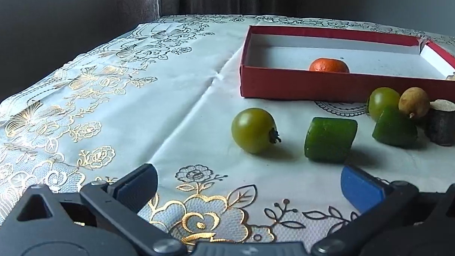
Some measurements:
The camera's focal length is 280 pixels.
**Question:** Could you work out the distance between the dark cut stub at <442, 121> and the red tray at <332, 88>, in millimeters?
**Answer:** Straight line: 116 mm.

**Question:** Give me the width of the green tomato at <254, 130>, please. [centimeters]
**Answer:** I'd estimate 3.3 cm.

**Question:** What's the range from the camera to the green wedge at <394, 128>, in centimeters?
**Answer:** About 20.5 cm.

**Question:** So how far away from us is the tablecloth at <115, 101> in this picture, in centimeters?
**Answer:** That's 27.9 cm.

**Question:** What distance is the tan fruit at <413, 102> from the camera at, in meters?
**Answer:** Somewhere near 0.209 m.

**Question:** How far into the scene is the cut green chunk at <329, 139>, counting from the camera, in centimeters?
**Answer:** It's roughly 18.9 cm from the lens.

